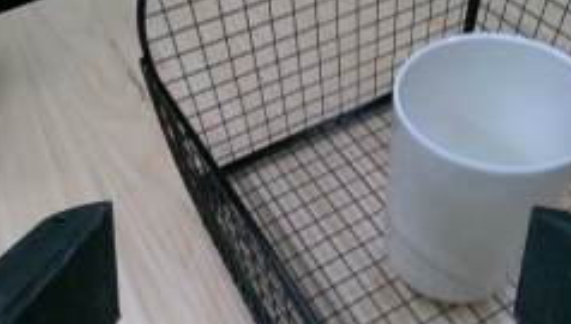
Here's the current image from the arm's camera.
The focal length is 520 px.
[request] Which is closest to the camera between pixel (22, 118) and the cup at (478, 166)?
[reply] the cup at (478, 166)
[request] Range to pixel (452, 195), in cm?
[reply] 18.4 cm
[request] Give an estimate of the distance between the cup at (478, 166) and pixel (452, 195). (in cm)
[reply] 1.9 cm
